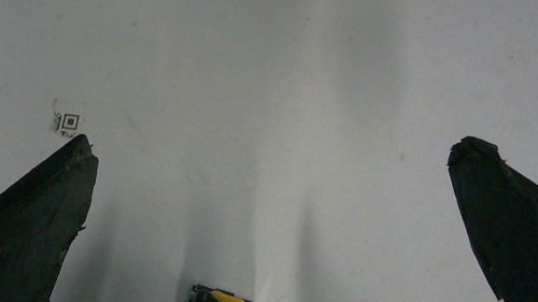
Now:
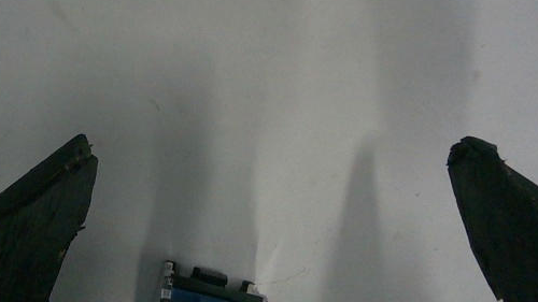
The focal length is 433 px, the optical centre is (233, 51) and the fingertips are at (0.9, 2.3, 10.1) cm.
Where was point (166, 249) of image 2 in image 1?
[195, 277]
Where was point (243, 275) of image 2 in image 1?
[246, 296]
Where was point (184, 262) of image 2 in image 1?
[208, 286]
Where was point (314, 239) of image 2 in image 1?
[294, 271]
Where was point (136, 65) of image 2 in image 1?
[177, 153]
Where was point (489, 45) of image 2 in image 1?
[410, 136]
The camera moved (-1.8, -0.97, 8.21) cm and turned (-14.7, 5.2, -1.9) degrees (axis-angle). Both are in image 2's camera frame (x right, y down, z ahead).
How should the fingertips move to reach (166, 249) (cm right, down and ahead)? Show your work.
Match in image 1: (195, 277)
Lens distortion: small
With the camera's turn undone = (195, 277) rotated by (14.7, -5.2, 1.9) degrees = (155, 150)
Disparity in y = 150 - 249 = -99 px
Pixels from centre = 150 - 51 = 99 px
Depth = (focal length * move down - pixels from centre * move ahead) / disparity = (433 * (-0.97) - 99 * 8.21) / (-99) = (-420.01 - 812.79) / (-99) = -1232.8 / (-99) = 12.5 cm
Right of the camera = (x - centre x) * depth / focal length = (166 - 233) * 12.5 / 433 = -1.9 cm
Down from the camera = (y - centre y) * depth / focal length = (249 - 51) * 12.5 / 433 = 5.7 cm
From the fingertips = (right, down, depth) - fingertips = (-1.9, 5.7, 12.5) - (0.9, 2.3, 10.1) = (-2.8, 3.4, 2.4) cm
Between the fingers? no
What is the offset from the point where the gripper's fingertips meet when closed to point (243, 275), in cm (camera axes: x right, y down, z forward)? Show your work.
Match in image 1: (246, 296)
Lens distortion: small
With the camera's turn undone = (246, 296) rotated by (14.7, -5.2, 1.9) degrees = (202, 165)
Disparity in y = 165 - 275 = -110 px
Pixels from centre = 165 - 51 = 114 px
Depth = (focal length * move down - pixels from centre * move ahead) / disparity = (433 * (-0.97) - 114 * 8.21) / (-110) = (-420.01 - 935.94) / (-110) = -1355.95 / (-110) = 12.3 cm
Right of the camera = (x - centre x) * depth / focal length = (243 - 233) * 12.3 / 433 = 0.3 cm
Down from the camera = (y - centre y) * depth / focal length = (275 - 51) * 12.3 / 433 = 6.4 cm
From the fingertips = (right, down, depth) - fingertips = (0.3, 6.4, 12.3) - (0.9, 2.3, 10.1) = (-0.6, 4.1, 2.2) cm
Between the fingers? no
